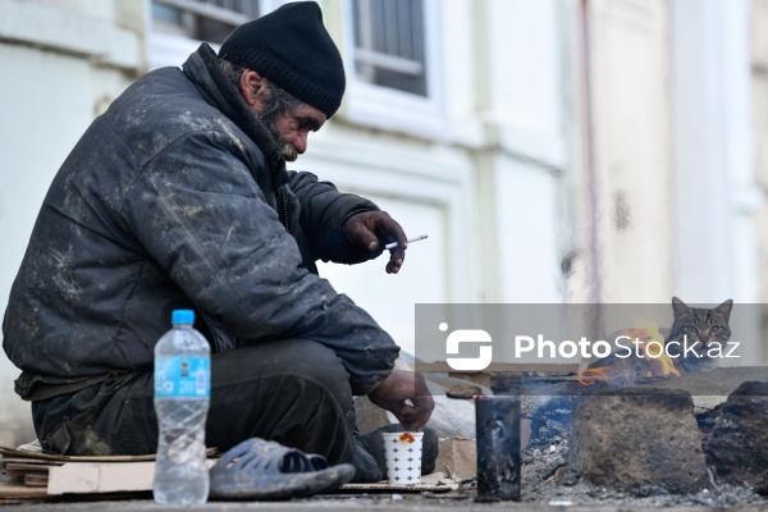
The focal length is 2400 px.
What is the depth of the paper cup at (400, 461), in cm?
717.7
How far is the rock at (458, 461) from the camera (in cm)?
804.5
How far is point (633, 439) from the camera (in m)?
6.359
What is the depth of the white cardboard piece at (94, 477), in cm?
599.2
